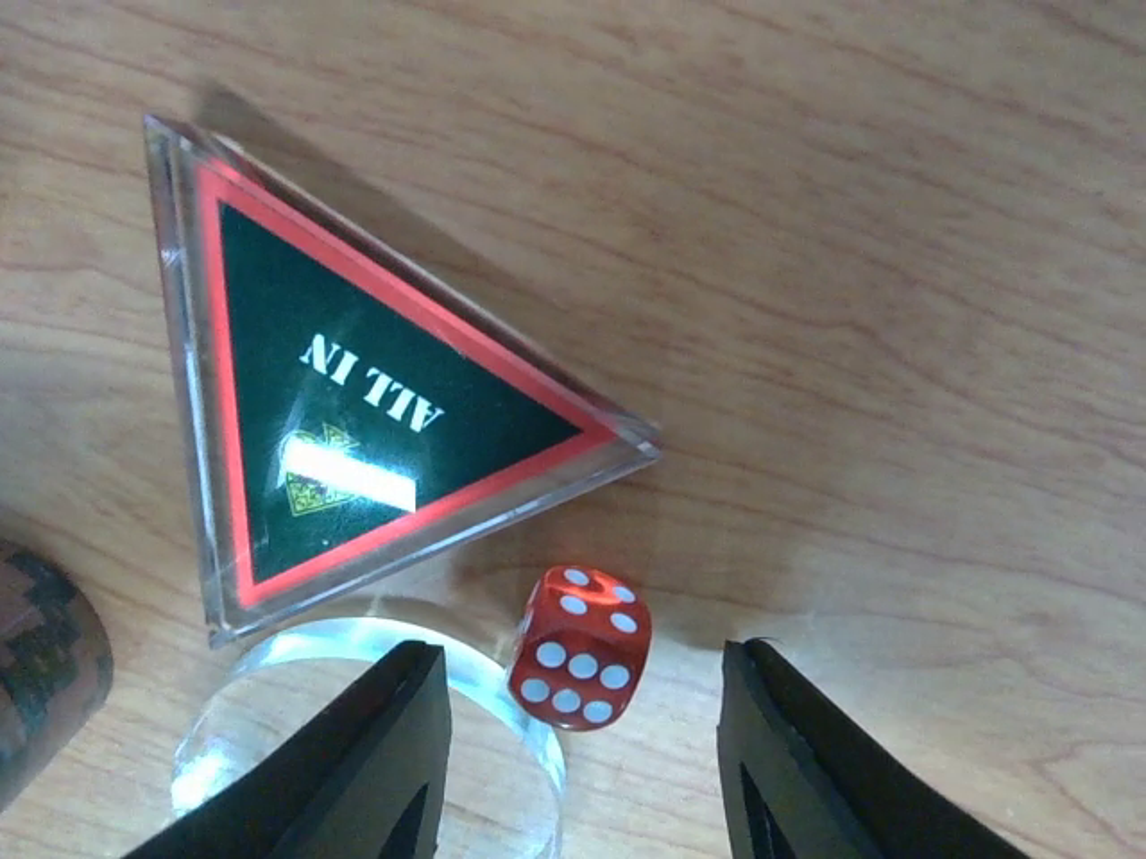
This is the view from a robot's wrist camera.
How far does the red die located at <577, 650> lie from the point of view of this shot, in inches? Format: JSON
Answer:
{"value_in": 3.4}
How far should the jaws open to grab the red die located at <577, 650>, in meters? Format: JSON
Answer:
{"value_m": 0.016}
